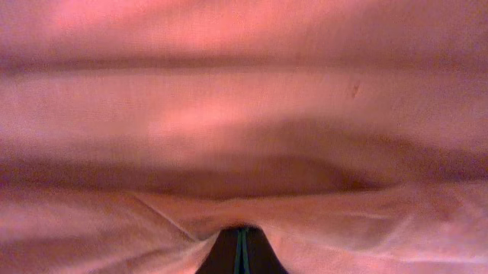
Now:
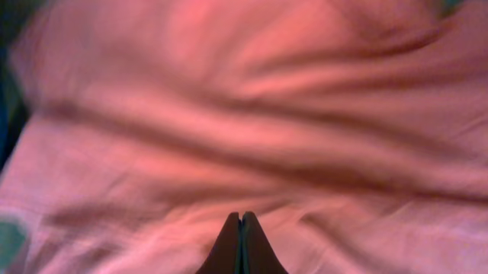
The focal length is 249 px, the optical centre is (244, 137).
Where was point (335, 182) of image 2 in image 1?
[266, 166]
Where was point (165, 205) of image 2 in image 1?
out of view
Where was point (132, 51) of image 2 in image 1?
out of view
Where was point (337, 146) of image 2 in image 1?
[253, 94]
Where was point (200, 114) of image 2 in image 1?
out of view
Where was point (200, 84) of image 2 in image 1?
out of view
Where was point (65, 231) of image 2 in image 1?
out of view
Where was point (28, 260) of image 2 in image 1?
out of view
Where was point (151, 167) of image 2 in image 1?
out of view
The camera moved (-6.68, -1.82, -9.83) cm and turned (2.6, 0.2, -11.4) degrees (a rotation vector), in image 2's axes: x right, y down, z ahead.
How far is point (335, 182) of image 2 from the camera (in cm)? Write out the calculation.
Match in image 1: (266, 166)
Lens distortion: small
Corrected for the turn = (266, 166) rotated by (-2.6, -0.2, 11.4) degrees = (258, 181)
Parallax in x = 258 - 335 = -77 px
Pixels from centre = 258 - 244 = 14 px
Depth = (focal length * move right - pixels from centre * move ahead) / parallax = (249 * (-6.68) - 14 * (-9.83)) / (-77) = (-1663.32 - (-137.62)) / (-77) = -1525.7 / (-77) = 19.8 cm
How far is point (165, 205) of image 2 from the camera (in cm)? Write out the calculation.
Match in image 1: out of view, so can't triangulate
Estimated depth ≈ 20.0 cm
